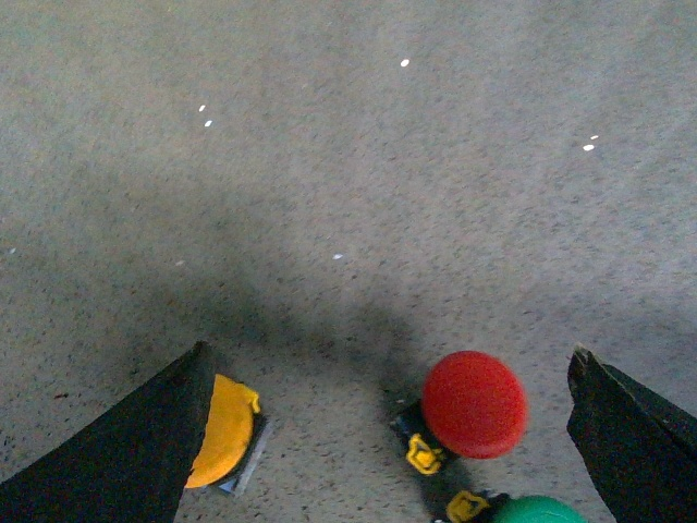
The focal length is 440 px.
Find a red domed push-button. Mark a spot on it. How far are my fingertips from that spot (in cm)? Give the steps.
Where the fingertips would meet: at (386, 359), depth ≈ 10.2 cm
Red domed push-button: at (473, 400), depth ≈ 15.5 cm
Ahead = object depth - fingertip depth = 15.5 - 10.2 = 5.3 cm
Right of the fingertips ≈ 3.6 cm
Down from the fingertips ≈ 2.6 cm
Total distance = sqrt(ahead^2 + right^2 + down^2) = sqrt(5.3^2 + 3.6^2 + 2.6^2) = 6.9 cm
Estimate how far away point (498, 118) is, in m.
0.354
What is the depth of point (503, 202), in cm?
30.6
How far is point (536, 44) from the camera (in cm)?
41.7
